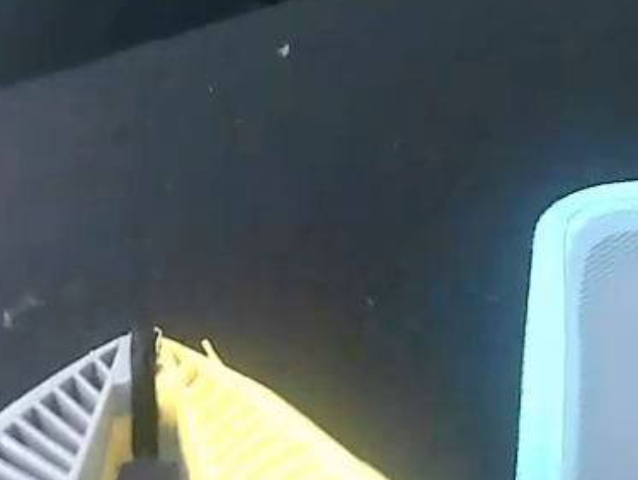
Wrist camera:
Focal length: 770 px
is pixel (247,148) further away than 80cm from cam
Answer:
no
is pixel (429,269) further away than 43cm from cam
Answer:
no
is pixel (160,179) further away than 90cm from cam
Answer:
no
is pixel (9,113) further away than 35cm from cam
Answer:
yes
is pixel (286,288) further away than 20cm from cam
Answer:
yes
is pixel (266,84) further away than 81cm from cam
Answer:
no
